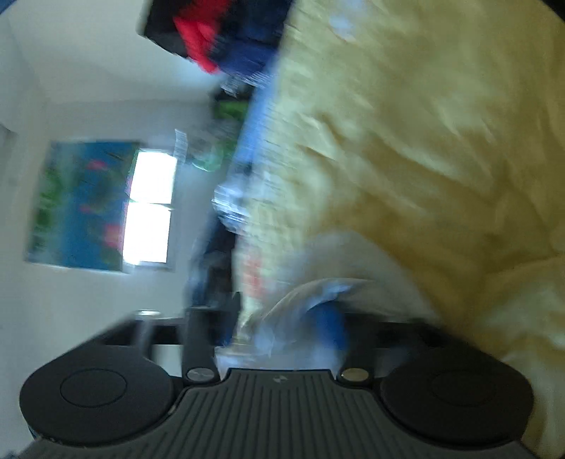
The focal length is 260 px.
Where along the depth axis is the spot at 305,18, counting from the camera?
Looks like 25.8 cm.
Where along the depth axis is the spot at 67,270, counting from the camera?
Looks like 174.2 cm.
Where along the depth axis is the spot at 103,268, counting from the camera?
Looks like 185.4 cm.
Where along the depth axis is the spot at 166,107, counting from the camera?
Looks like 226.6 cm.
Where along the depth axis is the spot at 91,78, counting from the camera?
Looks like 169.6 cm.
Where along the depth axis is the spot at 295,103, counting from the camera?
Looks like 29.8 cm.
